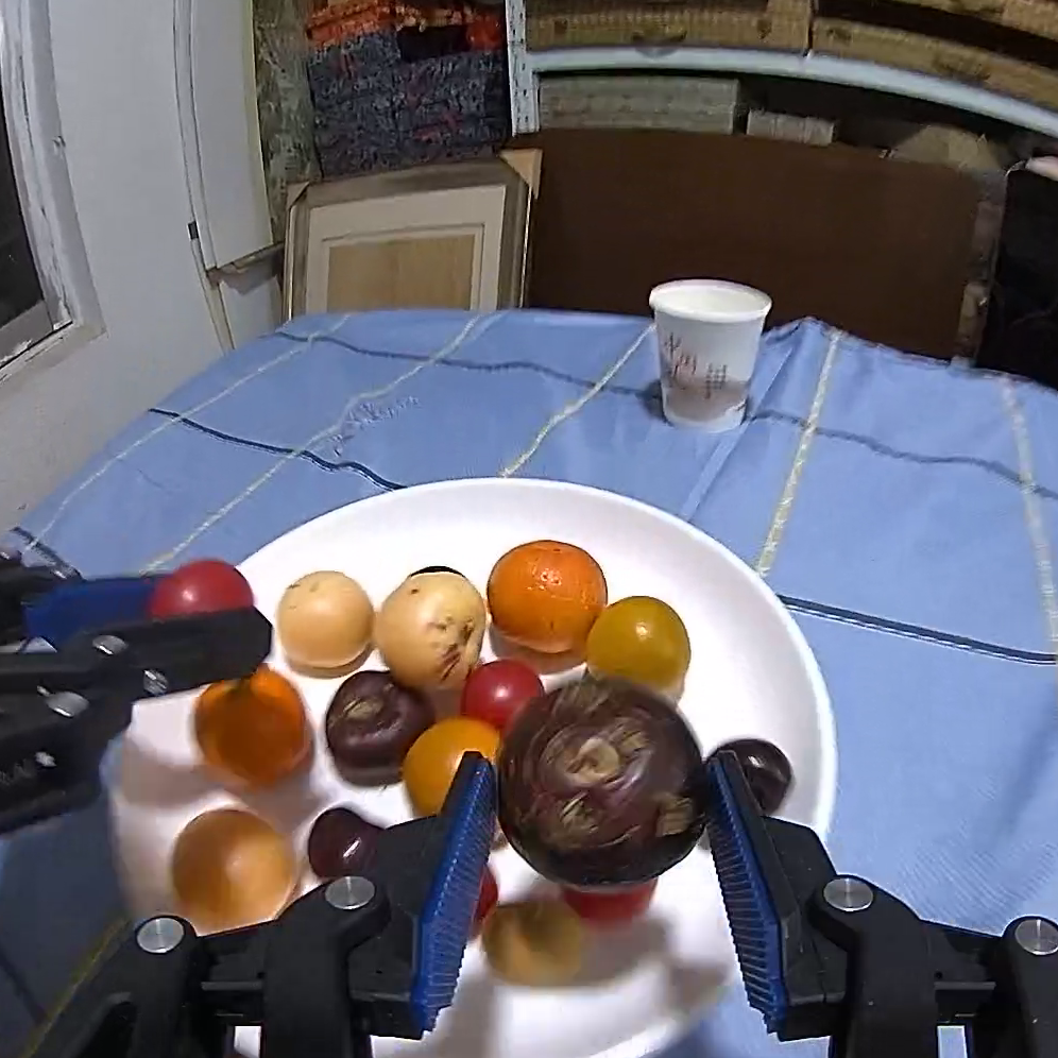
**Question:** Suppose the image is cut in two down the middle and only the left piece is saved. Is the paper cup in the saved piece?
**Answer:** No

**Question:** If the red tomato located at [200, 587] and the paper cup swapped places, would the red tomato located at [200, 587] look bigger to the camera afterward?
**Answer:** No

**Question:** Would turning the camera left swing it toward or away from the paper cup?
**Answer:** Away from

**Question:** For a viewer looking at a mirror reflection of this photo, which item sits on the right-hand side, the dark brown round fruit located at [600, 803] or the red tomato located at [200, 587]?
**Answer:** The red tomato

